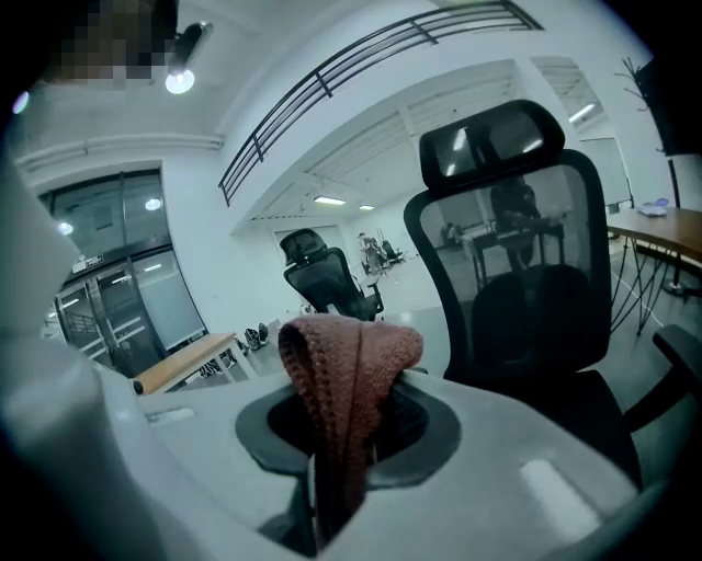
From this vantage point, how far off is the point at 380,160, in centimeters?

Approx. 293.7 centimeters

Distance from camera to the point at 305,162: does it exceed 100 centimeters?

Yes

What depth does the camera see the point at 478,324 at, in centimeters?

Approx. 32.2 centimeters

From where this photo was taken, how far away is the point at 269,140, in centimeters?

Approx. 203.4 centimeters

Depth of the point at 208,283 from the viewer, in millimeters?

Approx. 2563 millimeters

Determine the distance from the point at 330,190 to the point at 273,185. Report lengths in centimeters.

Approx. 175.2 centimeters

